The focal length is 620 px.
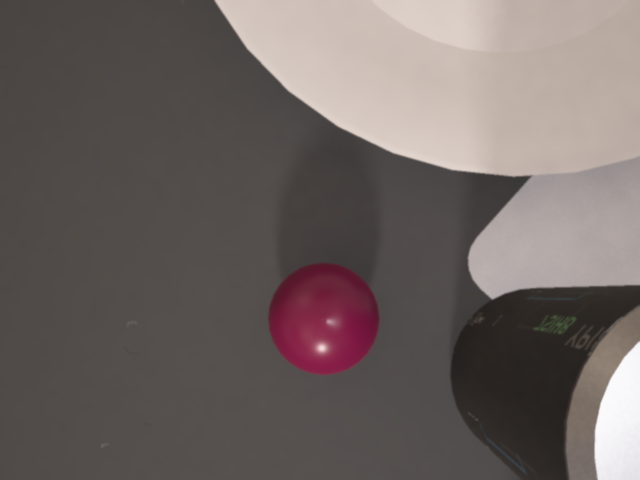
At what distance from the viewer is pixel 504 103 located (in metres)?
0.239

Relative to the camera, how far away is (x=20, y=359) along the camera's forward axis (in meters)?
0.244

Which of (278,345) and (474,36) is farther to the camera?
(474,36)

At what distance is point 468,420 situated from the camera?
222 mm

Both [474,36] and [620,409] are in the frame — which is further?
[474,36]

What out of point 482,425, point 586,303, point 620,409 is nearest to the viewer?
point 620,409

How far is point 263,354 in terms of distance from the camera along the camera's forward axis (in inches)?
9.59

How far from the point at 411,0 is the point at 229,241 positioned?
121mm

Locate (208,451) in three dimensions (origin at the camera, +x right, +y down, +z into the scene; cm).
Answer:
(-4.3, 8.1, 24.1)

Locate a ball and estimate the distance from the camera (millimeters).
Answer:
(323, 318), 205 millimeters

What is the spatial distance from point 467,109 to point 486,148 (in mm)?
19

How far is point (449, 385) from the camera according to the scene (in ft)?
0.795

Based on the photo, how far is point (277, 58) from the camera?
0.230 metres

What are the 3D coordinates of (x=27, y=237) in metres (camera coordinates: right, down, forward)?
(-0.116, -0.001, 0.248)

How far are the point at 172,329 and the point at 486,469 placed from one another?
13.3 centimetres

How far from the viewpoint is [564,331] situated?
0.483 feet

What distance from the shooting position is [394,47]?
9.68 inches
